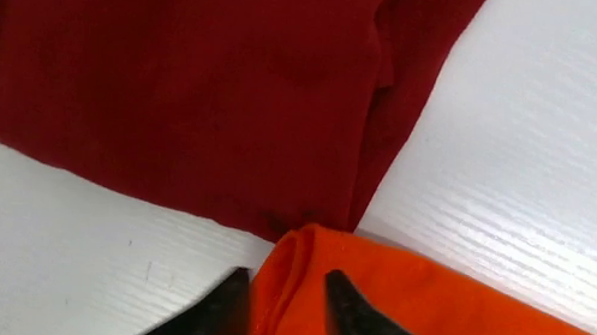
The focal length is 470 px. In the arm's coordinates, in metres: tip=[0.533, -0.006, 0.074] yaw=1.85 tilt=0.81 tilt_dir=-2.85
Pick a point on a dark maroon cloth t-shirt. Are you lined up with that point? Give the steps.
Dark maroon cloth t-shirt: pixel (231, 76)
Where the gripper would land, going straight down: (291, 259)
Offset right in the image ~ -0.020 m
Offset up in the image ~ 0.067 m
Image right, in the arm's axes = (cos(yaw), sin(yaw)) = (cos(1.85), sin(1.85)) = (-0.276, 0.961)
Image up, in the arm's axes = (-sin(yaw), cos(yaw)) = (-0.961, -0.276)
Move = offset right * image right + offset up * image up = -0.020 * (-0.276, 0.961) + 0.067 * (-0.961, -0.276) = (-0.059, -0.038) m
Goal = tip + move = (0.533, -0.006) + (-0.059, -0.038) = (0.474, -0.044) m
Length of the move = sqrt((-0.059)**2 + (-0.038)**2) = 0.070 m
Lined up (within 0.02 m)? 0.070 >= 0.02, so no
